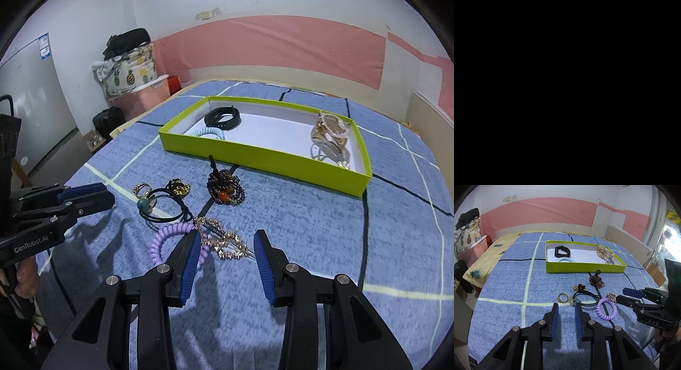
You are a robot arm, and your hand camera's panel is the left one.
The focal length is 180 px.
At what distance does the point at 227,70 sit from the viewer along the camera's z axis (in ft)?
4.291

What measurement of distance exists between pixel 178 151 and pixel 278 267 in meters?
0.204

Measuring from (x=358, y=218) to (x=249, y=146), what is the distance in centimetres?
14.1

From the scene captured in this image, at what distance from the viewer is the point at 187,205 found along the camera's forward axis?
0.176m

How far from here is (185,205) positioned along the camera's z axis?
17.7cm

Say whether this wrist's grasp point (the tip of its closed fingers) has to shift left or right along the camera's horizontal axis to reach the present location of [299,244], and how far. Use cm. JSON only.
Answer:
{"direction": "right", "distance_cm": 6.2}

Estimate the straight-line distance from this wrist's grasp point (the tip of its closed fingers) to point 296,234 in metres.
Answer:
0.063

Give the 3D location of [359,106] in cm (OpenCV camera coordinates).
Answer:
(34.2, -21.7, 31.0)

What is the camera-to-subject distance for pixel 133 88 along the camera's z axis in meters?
1.053

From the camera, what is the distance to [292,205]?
0.164 meters

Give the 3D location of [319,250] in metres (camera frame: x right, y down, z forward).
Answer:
(0.081, 0.051, 0.129)

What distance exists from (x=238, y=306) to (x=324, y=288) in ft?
0.230

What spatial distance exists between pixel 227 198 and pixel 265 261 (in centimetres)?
8.9

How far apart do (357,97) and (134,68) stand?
1.723 meters

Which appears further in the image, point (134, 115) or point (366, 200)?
point (134, 115)

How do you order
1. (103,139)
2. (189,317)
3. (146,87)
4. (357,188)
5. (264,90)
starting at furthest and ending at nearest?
(103,139), (146,87), (264,90), (357,188), (189,317)

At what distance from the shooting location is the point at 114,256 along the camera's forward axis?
13.9 centimetres

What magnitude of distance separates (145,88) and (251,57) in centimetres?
90.5

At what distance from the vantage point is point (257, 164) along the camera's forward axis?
0.639ft

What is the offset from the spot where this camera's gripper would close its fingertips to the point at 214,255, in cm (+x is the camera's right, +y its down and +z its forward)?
(-1.1, 1.7, 0.8)

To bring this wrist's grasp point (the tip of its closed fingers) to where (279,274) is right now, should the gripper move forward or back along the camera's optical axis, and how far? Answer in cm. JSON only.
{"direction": "back", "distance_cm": 5.5}

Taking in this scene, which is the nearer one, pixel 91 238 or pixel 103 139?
pixel 91 238

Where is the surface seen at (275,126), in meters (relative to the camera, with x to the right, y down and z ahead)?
(0.081, -0.105, 0.265)

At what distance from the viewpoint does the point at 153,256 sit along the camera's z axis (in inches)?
5.27

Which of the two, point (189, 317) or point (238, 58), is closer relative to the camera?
point (189, 317)

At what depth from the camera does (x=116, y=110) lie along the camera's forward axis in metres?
1.181

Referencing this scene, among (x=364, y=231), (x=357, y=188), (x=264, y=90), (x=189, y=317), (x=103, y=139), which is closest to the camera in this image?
(x=189, y=317)
